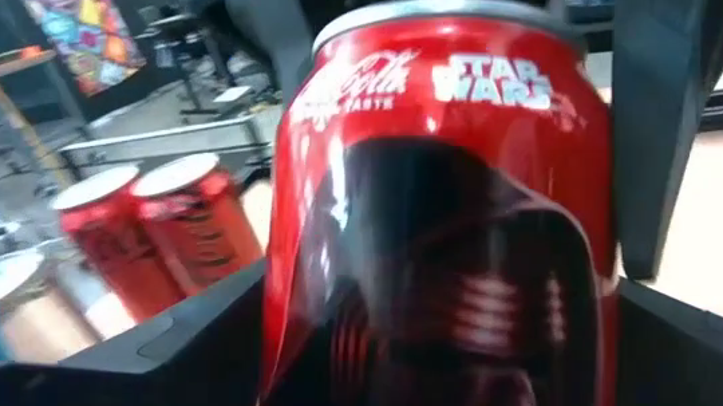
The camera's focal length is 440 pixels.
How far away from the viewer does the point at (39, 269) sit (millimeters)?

Its depth is about 202 mm.

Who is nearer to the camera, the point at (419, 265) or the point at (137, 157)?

Pretty sure it's the point at (419, 265).

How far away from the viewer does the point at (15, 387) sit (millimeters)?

The camera is 38 mm from the point at (15, 387).

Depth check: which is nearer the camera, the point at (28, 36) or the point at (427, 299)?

It looks like the point at (427, 299) is nearer.

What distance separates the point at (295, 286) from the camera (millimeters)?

Around 67 mm.

